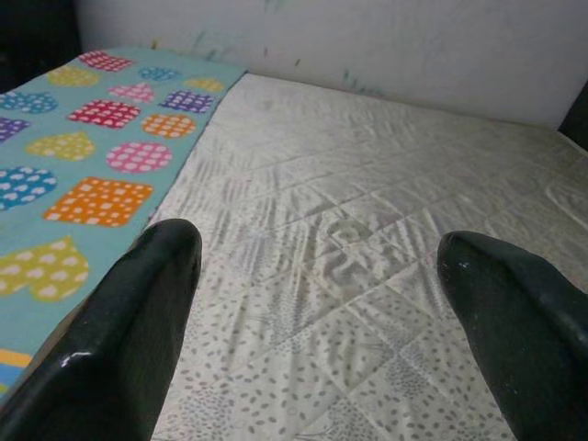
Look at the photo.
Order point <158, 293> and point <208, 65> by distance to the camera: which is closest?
point <158, 293>
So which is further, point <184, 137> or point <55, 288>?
point <184, 137>
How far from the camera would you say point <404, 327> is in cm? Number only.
50.2
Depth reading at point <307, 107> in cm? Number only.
112.1
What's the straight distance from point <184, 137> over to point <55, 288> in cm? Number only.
47.1
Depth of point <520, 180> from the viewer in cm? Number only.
97.2
